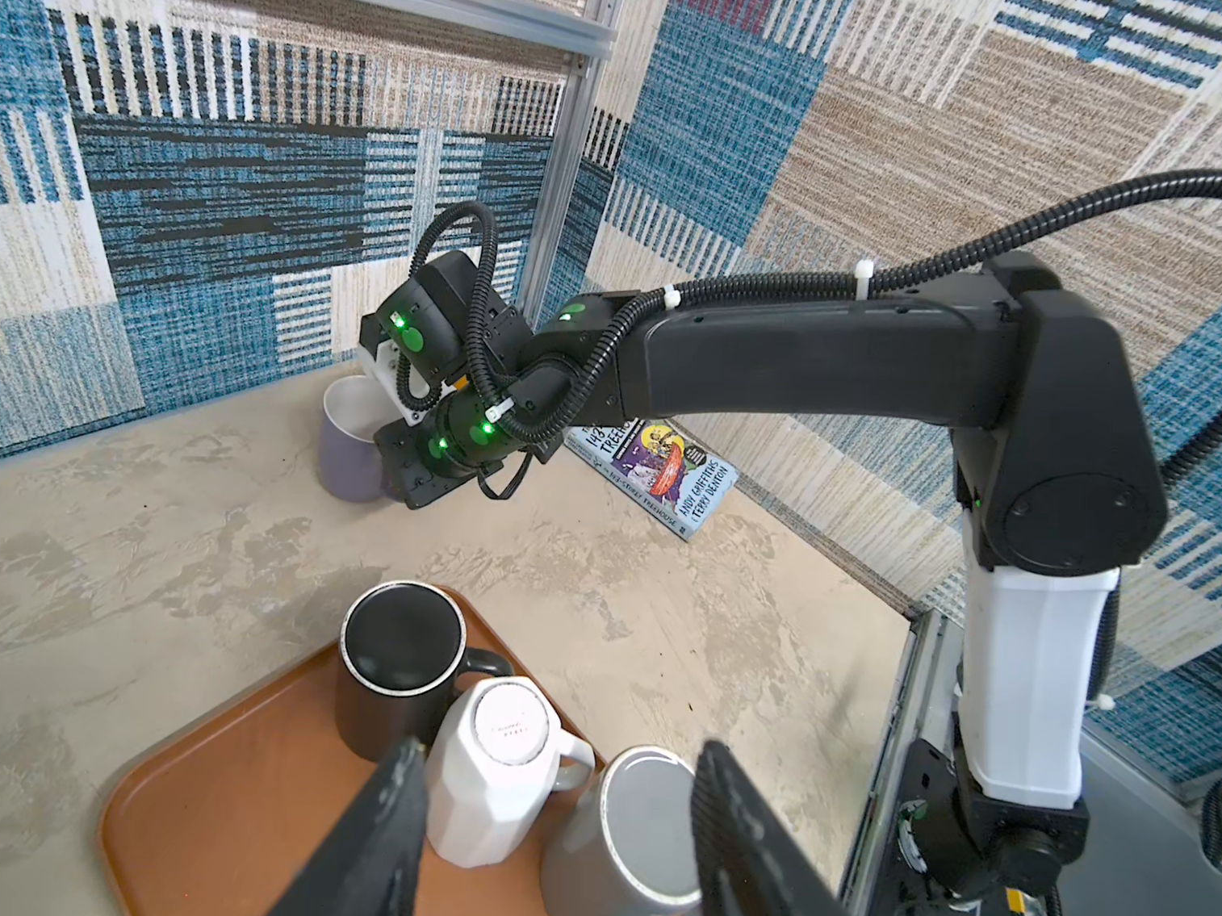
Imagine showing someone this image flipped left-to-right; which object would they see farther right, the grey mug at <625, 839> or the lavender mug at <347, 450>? the lavender mug
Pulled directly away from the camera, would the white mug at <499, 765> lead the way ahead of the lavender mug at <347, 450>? no
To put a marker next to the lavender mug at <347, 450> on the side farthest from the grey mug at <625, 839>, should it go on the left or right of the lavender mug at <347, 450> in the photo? left
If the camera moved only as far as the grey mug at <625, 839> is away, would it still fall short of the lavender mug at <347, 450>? yes
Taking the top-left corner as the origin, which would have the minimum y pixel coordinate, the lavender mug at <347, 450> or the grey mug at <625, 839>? the lavender mug
